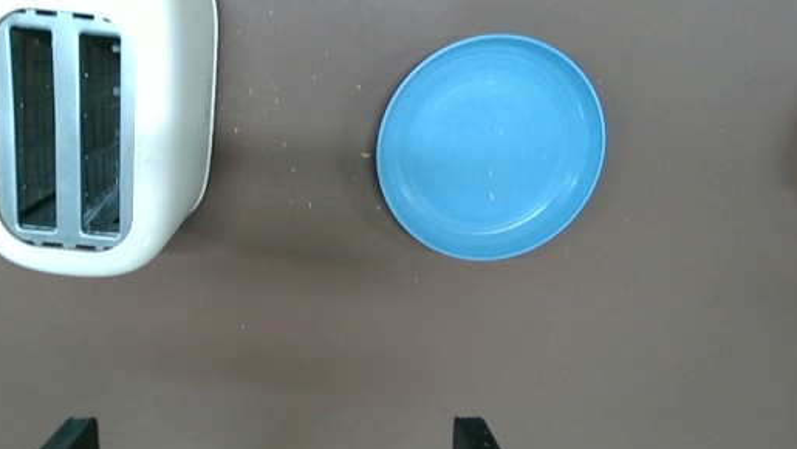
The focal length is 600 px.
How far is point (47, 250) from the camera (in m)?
0.39
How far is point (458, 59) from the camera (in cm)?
50.7
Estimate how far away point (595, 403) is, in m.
0.62
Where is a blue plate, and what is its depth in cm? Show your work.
Location: (491, 143)
Endpoints: (378, 147), (604, 147)
Size in the image = 604 - 378 = 226 px
Real size ≈ 19.6 cm
Depth = focal length * real size / size in the image = 600 * 19.6 / 226 = 52.0 cm
